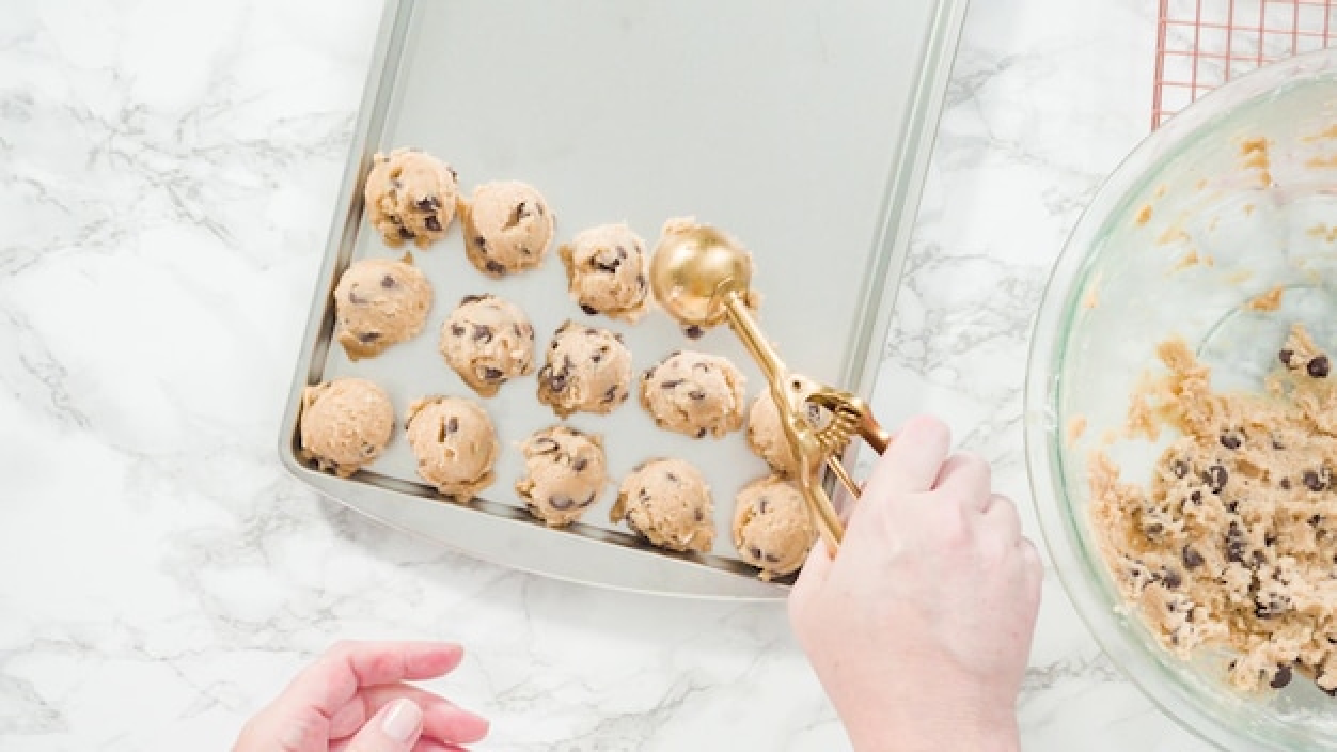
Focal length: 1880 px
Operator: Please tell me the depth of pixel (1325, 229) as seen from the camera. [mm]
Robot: 789 millimeters.
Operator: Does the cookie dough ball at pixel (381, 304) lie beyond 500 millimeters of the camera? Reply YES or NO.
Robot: YES.
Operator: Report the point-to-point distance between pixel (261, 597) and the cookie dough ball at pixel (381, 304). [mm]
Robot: 152 millimeters.
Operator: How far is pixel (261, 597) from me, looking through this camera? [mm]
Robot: 849 millimeters.
